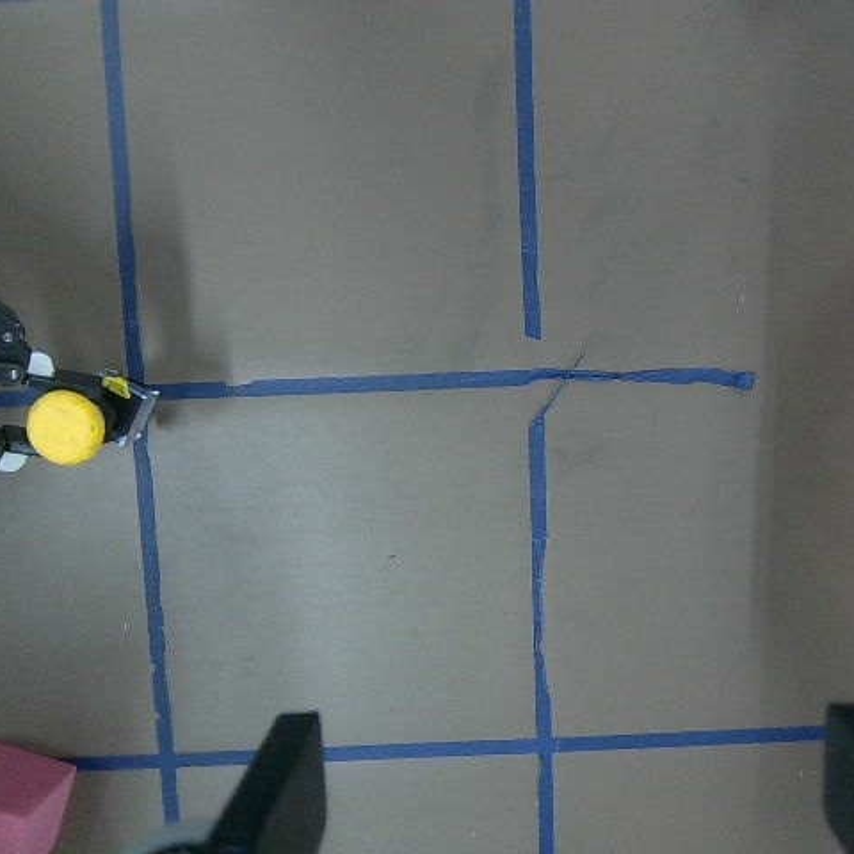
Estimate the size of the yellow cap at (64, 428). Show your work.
Real size ≈ 3.6 cm
Edge pixels: (50, 459), (81, 395)
Apparent size = √((81 - 50)² + (459 - 395)²) = 71 px
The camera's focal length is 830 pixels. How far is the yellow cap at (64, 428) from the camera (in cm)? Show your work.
Distance = focal length · real size / apparent size = 830 · 3.6 / 71 = 42.1 cm
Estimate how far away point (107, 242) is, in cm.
49.5
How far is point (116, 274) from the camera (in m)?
0.497
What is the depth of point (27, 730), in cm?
52.7
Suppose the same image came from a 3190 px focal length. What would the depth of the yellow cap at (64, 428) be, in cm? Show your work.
Distance = focal length · real size / apparent size = 3190 · 3.6 / 71 = 161.7 cm
